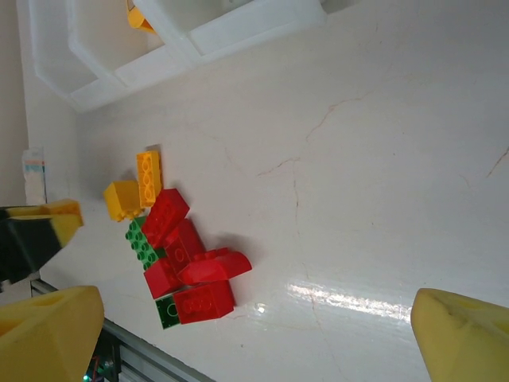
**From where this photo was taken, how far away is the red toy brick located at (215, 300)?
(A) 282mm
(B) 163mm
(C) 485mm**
A

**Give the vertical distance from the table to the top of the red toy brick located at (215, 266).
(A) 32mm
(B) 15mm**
A

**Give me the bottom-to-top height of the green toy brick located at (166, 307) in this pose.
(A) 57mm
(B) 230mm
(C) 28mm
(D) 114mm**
C

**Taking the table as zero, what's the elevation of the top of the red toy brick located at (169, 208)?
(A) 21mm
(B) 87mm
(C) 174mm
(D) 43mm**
A

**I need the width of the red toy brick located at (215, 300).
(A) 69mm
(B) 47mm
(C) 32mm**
C

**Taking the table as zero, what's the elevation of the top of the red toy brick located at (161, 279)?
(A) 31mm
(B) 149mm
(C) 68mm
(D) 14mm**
A

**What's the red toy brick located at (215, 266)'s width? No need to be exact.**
28mm

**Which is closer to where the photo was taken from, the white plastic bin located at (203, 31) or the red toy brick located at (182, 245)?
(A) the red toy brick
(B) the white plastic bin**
B

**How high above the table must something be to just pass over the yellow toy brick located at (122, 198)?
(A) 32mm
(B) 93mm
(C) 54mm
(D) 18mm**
A

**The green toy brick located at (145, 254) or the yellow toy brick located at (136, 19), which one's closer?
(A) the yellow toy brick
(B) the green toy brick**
A

